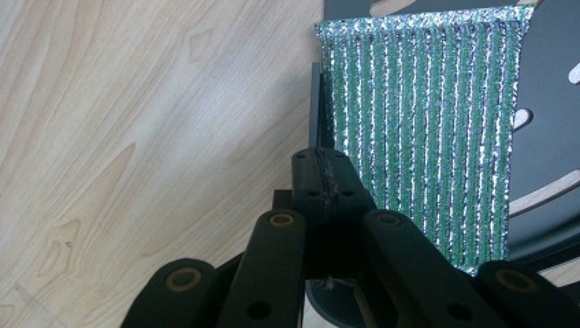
Question: Where along the depth axis is pixel 359,159, counting from the camera (inches)?
Answer: 5.6 inches.

Question: Where along the depth axis is pixel 532,66, counting from the camera (inches)?
Answer: 5.5 inches.

Question: Where along the depth axis is pixel 442,79, counting from the camera (inches)?
Answer: 4.9 inches.

Question: Where along the depth axis is pixel 261,73, counting from the camera (inches)?
Answer: 6.4 inches.

Question: Where along the depth axis is pixel 85,138, counting from the camera (inches)?
Answer: 7.5 inches.

Question: Where along the depth axis is pixel 539,88, counting from the camera (inches)?
Answer: 5.5 inches.

